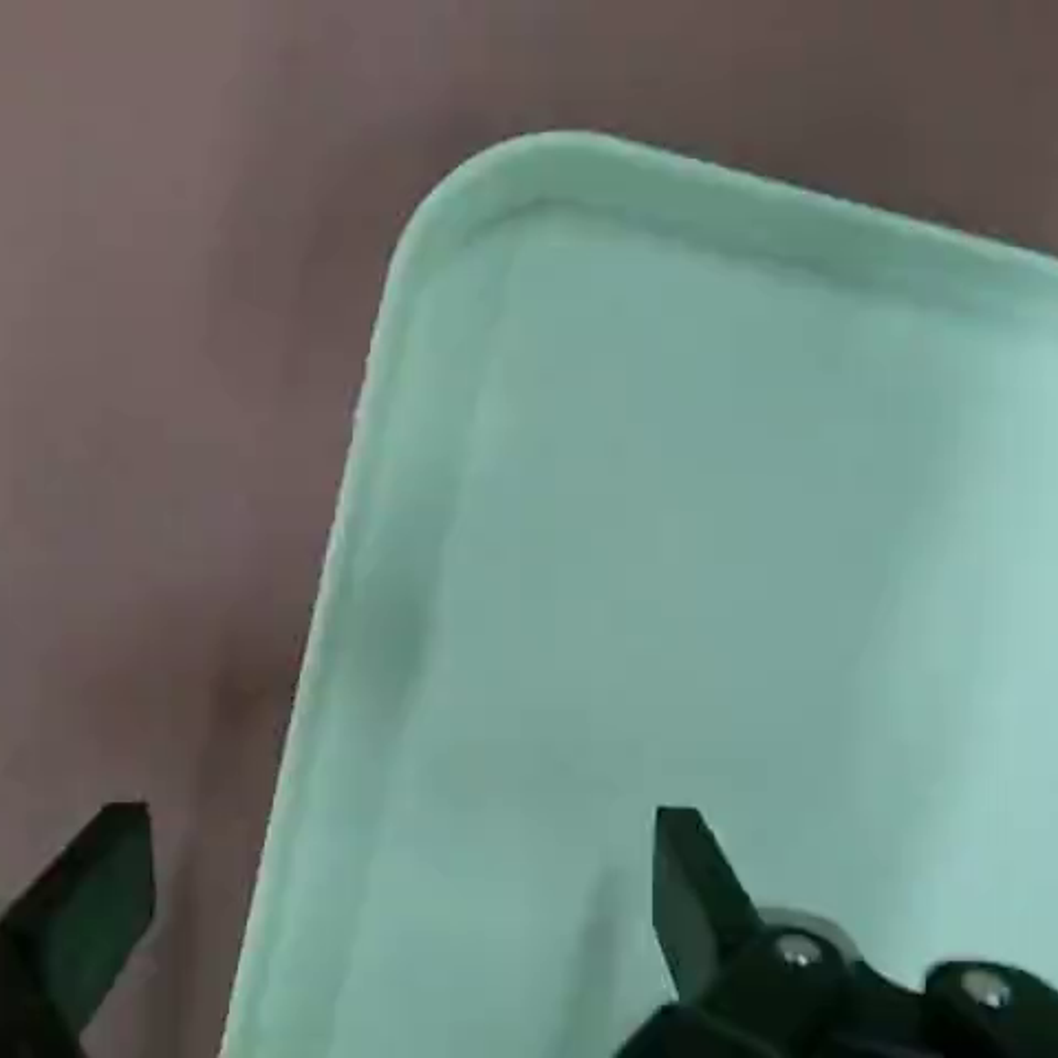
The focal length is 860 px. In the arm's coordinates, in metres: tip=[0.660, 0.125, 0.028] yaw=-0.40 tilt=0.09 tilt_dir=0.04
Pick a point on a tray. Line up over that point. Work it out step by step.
Tray: at (739, 574)
Where the gripper would land: (406, 767)
Offset right in the picture ≈ 0.071 m
Offset up in the picture ≈ 0.040 m
Picture right, in the arm's axes = (cos(yaw), sin(yaw)) = (cos(-0.40), sin(-0.40)) = (0.921, -0.389)
Picture up, in the arm's axes = (-sin(yaw), cos(yaw)) = (0.389, 0.921)
Move = offset right · picture right + offset up · picture up = 0.071 · (0.921, -0.389) + 0.040 · (0.389, 0.921) = (0.081, 0.009) m
Goal = tip + move = (0.660, 0.125) + (0.081, 0.009) = (0.741, 0.134) m
Distance to move = √(0.081² + 0.009²) = 0.081 m
Lined up already (within 0.02 m)? 0.081 ≥ 0.02, so no
